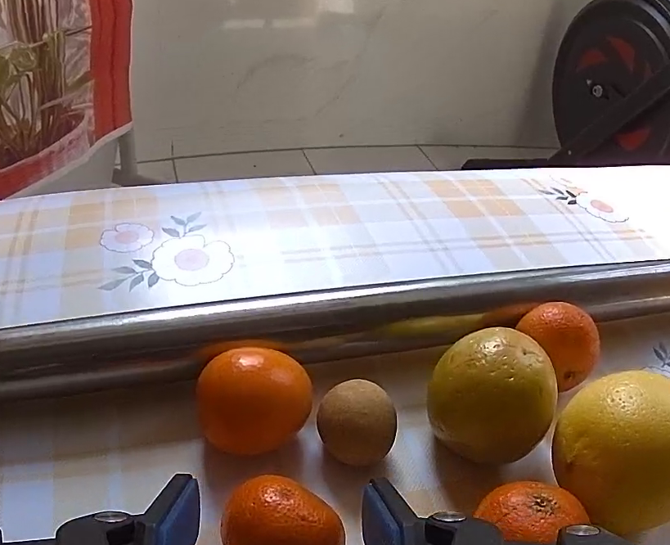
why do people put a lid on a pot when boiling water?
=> It traps heat so the water boils faster.
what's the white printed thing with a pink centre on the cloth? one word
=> Flower
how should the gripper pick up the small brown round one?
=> Gently, around its middle
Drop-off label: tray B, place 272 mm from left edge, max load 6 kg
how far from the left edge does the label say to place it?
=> It should go 272 mm from the left edge.
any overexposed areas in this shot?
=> Yes, glare on the far cloth
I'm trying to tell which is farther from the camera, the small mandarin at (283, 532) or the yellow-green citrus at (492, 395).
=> the yellow-green citrus
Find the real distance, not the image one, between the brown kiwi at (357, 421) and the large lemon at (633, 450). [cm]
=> 9.1 centimetres
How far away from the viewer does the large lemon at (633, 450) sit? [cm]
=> 16.7 centimetres
